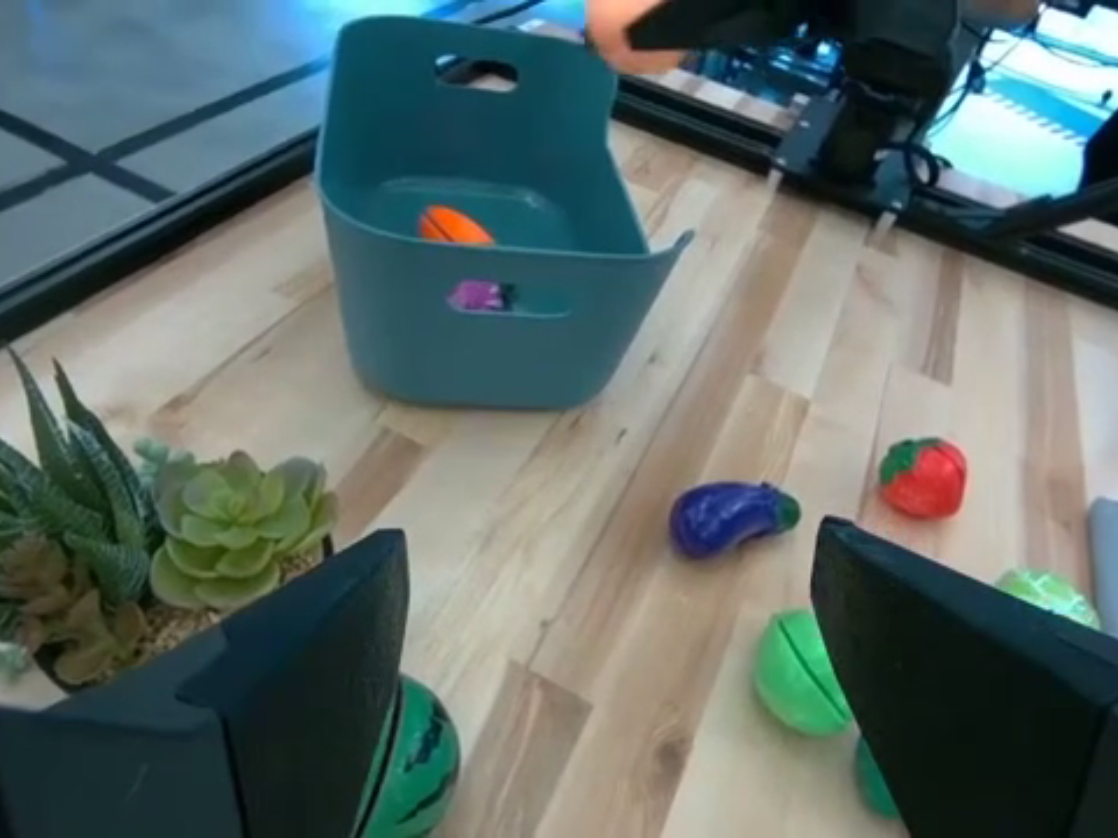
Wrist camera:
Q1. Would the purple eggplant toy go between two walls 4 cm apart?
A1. yes

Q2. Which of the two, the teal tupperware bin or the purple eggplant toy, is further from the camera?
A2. teal tupperware bin

